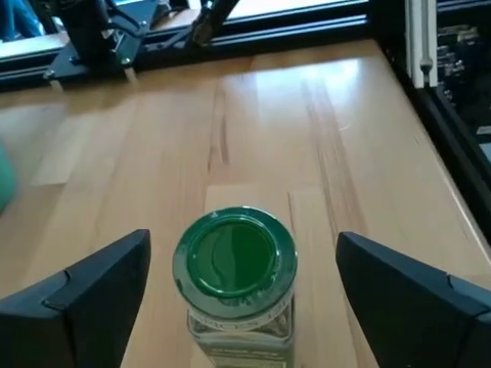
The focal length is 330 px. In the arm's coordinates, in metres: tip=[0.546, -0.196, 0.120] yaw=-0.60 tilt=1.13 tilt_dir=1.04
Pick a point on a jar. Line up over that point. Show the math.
Jar: at (234, 262)
Going straight down, the gripper lands at: (244, 258)
Offset right in the picture ≈ -0.004 m
Offset up in the picture ≈ -0.001 m
Picture right, in the arm's axes = (cos(yaw), sin(yaw)) = (cos(-0.60), sin(-0.60)) = (0.825, -0.565)
Picture up, in the arm's axes = (-sin(yaw), cos(yaw)) = (0.565, 0.825)
Move = offset right × picture right + offset up × picture up = -0.004 × (0.825, -0.565) + (-0.001) × (0.565, 0.825) = (-0.004, 0.001) m
Target = tip + move = (0.546, -0.196) + (-0.004, 0.001) = (0.542, -0.195) m
Distance to move = √((-0.004)² + 0.001²) = 0.004 m
Lined up before the move (within 0.02 m)? 0.004 < 0.02, so yes
